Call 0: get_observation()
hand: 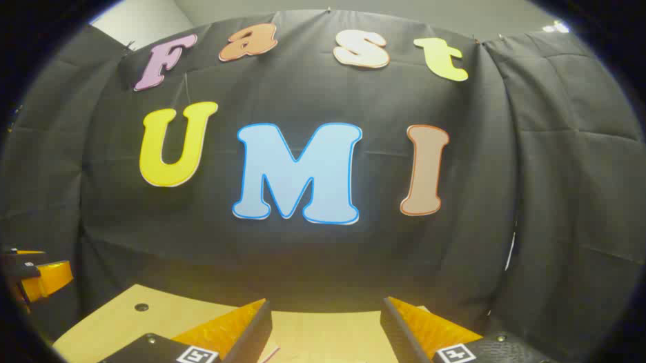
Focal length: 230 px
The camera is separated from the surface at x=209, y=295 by 64 centimetres.
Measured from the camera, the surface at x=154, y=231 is 67 centimetres away.
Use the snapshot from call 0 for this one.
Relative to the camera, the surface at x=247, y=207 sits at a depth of 72 centimetres.
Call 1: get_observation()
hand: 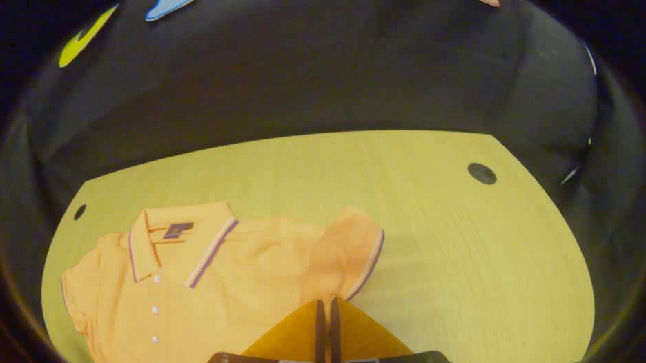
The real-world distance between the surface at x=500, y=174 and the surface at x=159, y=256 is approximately 55 centimetres.
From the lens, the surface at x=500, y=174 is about 30 centimetres away.
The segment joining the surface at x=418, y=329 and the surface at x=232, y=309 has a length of 17 centimetres.
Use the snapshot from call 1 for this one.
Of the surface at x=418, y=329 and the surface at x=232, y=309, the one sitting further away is the surface at x=232, y=309.
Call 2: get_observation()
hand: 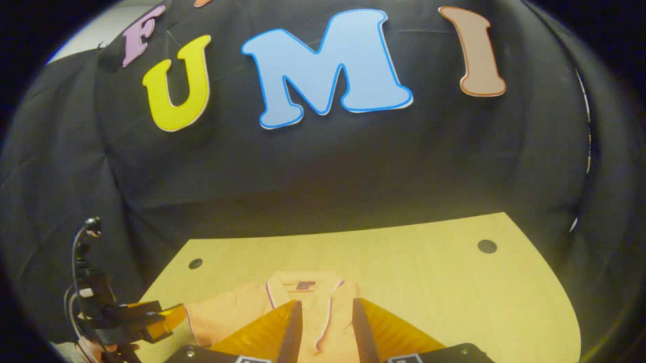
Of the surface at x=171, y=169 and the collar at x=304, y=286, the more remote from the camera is the surface at x=171, y=169.
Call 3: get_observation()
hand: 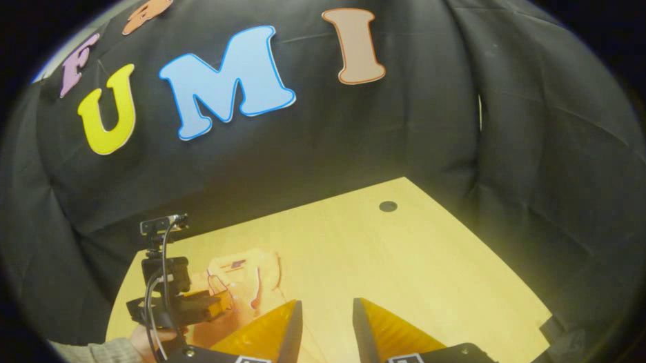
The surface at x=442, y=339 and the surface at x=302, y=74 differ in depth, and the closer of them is the surface at x=442, y=339.
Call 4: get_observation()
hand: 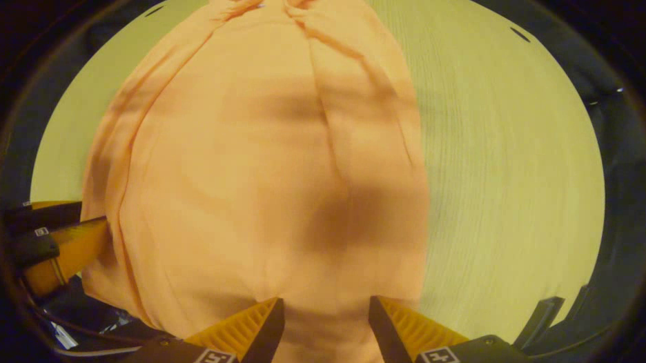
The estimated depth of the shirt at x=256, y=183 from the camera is 13 centimetres.
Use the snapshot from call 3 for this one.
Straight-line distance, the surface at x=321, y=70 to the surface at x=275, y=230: 62 centimetres.
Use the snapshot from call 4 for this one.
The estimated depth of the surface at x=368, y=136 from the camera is 13 centimetres.
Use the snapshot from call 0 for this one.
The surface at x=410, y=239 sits 72 centimetres from the camera.
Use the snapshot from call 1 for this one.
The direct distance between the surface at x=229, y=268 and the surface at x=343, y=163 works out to 24 centimetres.
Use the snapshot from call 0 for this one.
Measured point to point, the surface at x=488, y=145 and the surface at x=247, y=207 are 103 centimetres apart.
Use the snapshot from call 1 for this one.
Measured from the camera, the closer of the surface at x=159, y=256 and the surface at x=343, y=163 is the surface at x=159, y=256.
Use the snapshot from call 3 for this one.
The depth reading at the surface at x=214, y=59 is 59 centimetres.
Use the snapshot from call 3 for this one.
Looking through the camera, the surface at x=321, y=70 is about 66 centimetres away.
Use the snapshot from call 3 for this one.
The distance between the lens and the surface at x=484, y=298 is 27 centimetres.
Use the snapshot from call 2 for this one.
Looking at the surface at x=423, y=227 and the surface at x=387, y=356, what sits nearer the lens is the surface at x=387, y=356.
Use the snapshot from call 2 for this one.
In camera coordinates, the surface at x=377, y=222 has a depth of 66 centimetres.
